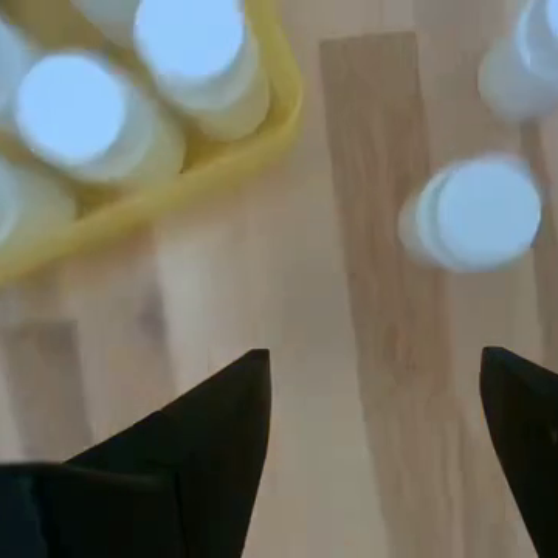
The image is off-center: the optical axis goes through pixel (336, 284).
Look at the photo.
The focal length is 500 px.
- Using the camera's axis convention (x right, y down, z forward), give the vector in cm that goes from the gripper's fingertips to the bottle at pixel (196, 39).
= (-5.6, -9.9, 5.4)
